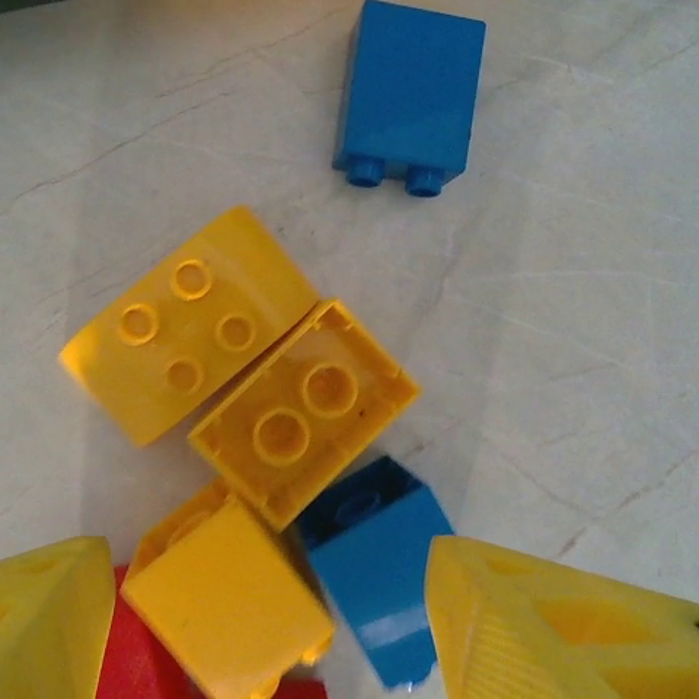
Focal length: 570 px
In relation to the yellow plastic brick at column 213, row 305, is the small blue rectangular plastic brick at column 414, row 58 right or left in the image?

right

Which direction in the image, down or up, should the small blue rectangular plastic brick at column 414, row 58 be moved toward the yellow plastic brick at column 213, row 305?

down

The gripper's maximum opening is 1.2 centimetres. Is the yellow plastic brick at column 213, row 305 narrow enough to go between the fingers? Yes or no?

no

